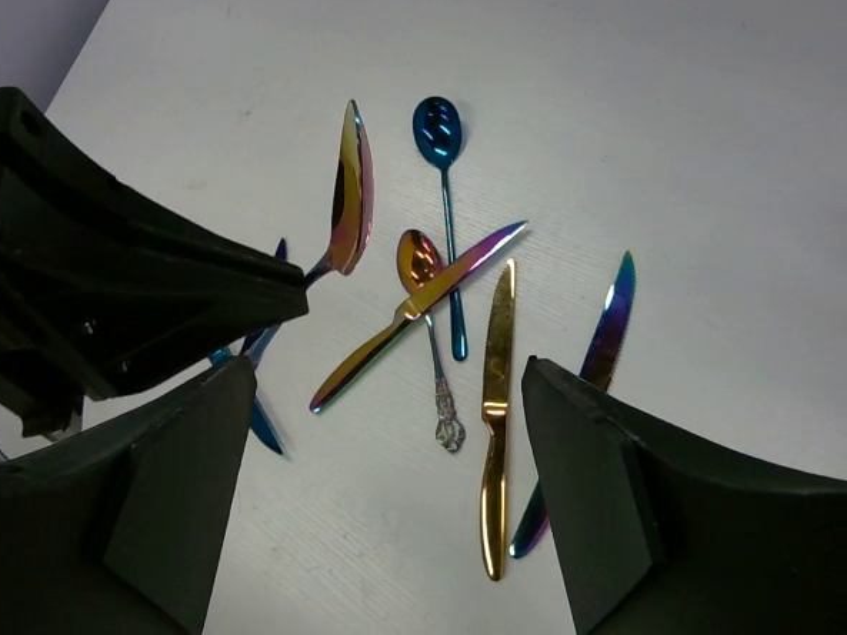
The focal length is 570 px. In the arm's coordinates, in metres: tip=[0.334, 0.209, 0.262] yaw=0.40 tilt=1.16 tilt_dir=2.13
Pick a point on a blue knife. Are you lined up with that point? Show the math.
Blue knife: at (597, 370)
Where the gripper would land if it went straight down: (524, 419)
Gap right in the picture ≈ 0.050 m
Gap up in the picture ≈ 0.031 m
Picture right, in the arm's axes = (cos(yaw), sin(yaw)) = (cos(0.40), sin(0.40)) = (0.921, 0.389)
Picture up, in the arm's axes = (-sin(yaw), cos(yaw)) = (-0.389, 0.921)
Move = gap right × picture right + gap up × picture up = 0.050 × (0.921, 0.389) + 0.031 × (-0.389, 0.921) = (0.034, 0.048) m
Goal = tip + move = (0.334, 0.209) + (0.034, 0.048) = (0.368, 0.257) m
Length of the move = √(0.034² + 0.048²) = 0.059 m
Lined up (within 0.02 m)? 0.059 ≥ 0.02, so no
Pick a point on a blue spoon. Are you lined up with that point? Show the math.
Blue spoon: at (436, 120)
Where the gripper would land if it went straight down: (524, 419)
Gap right in the picture ≈ -0.048 m
Gap up in the picture ≈ 0.225 m
Picture right, in the arm's axes = (cos(yaw), sin(yaw)) = (cos(0.40), sin(0.40)) = (0.921, 0.389)
Picture up, in the arm's axes = (-sin(yaw), cos(yaw)) = (-0.389, 0.921)
Move = gap right × picture right + gap up × picture up = -0.048 × (0.921, 0.389) + 0.225 × (-0.389, 0.921) = (-0.132, 0.189) m
Goal = tip + move = (0.334, 0.209) + (-0.132, 0.189) = (0.202, 0.398) m
Length of the move = √((-0.132)² + 0.189²) = 0.231 m
Lined up (within 0.02 m)? 0.231 ≥ 0.02, so no
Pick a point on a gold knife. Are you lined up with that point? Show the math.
Gold knife: at (496, 384)
Where the gripper would land if it went straight down: (524, 419)
Gap right in the picture ≈ -0.017 m
Gap up in the picture ≈ 0.024 m
Picture right, in the arm's axes = (cos(yaw), sin(yaw)) = (cos(0.40), sin(0.40)) = (0.921, 0.389)
Picture up, in the arm's axes = (-sin(yaw), cos(yaw)) = (-0.389, 0.921)
Move = gap right × picture right + gap up × picture up = -0.017 × (0.921, 0.389) + 0.024 × (-0.389, 0.921) = (-0.025, 0.015) m
Goal = tip + move = (0.334, 0.209) + (-0.025, 0.015) = (0.309, 0.224) m
Length of the move = √((-0.025)² + 0.015²) = 0.029 m
Lined up (within 0.02 m)? 0.029 ≥ 0.02, so no
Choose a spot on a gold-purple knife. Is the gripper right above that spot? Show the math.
Gold-purple knife: at (480, 253)
Where the gripper would land if it went straight down: (524, 419)
Gap right in the picture ≈ -0.023 m
Gap up in the picture ≈ 0.120 m
Picture right, in the arm's axes = (cos(yaw), sin(yaw)) = (cos(0.40), sin(0.40)) = (0.921, 0.389)
Picture up, in the arm's axes = (-sin(yaw), cos(yaw)) = (-0.389, 0.921)
Move = gap right × picture right + gap up × picture up = -0.023 × (0.921, 0.389) + 0.120 × (-0.389, 0.921) = (-0.068, 0.102) m
Goal = tip + move = (0.334, 0.209) + (-0.068, 0.102) = (0.266, 0.311) m
Length of the move = √((-0.068)² + 0.102²) = 0.123 m
Lined up (within 0.02 m)? 0.123 ≥ 0.02, so no
